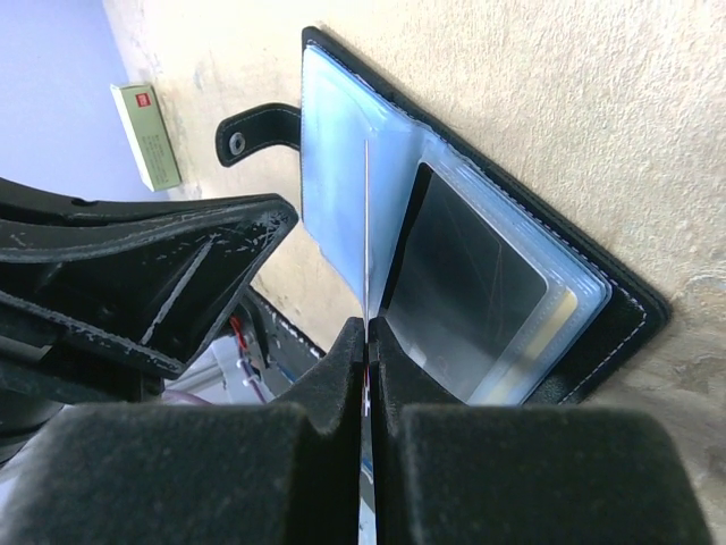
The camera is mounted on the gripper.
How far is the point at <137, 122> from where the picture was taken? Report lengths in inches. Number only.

18.7

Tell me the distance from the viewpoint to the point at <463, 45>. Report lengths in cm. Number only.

11.8

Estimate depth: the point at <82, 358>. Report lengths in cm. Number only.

16.9

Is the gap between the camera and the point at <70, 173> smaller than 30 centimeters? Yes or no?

no

